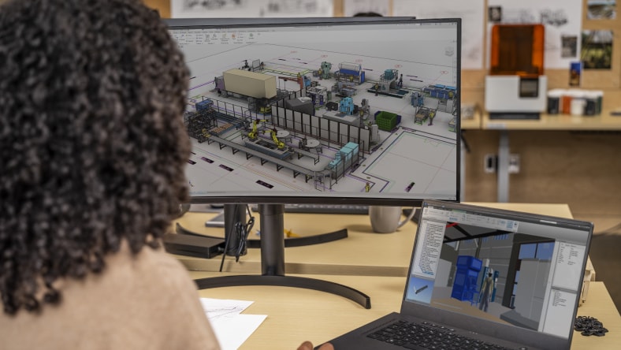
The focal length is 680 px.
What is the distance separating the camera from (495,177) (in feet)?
12.7

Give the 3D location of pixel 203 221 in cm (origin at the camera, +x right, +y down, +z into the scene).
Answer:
(-31, 14, 202)

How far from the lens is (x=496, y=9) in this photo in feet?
12.2

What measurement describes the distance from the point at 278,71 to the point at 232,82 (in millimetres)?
99

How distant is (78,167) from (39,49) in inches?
4.8

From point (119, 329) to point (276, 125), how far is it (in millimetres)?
792

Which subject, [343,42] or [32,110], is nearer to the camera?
[32,110]

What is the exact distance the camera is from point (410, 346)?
1131 mm

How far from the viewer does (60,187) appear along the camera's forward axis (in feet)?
2.13

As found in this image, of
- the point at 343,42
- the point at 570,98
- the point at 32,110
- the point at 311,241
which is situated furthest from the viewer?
the point at 570,98

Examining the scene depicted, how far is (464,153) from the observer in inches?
149

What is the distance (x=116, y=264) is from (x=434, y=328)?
2.20 feet

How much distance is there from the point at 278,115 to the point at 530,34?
2527 millimetres

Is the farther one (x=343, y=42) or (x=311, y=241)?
(x=311, y=241)

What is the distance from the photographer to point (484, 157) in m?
3.84

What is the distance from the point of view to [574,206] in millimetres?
3814

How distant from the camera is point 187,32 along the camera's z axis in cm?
146

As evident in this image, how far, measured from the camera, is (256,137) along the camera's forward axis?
1.44 m

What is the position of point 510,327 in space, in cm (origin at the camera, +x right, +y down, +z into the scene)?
(33, 25, 113)

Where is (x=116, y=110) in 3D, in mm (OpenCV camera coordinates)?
(-186, -62, 655)

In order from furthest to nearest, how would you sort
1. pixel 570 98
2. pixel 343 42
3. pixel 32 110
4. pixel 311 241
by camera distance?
pixel 570 98 → pixel 311 241 → pixel 343 42 → pixel 32 110

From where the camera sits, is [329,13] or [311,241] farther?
[329,13]

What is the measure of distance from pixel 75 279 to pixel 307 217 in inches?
54.5
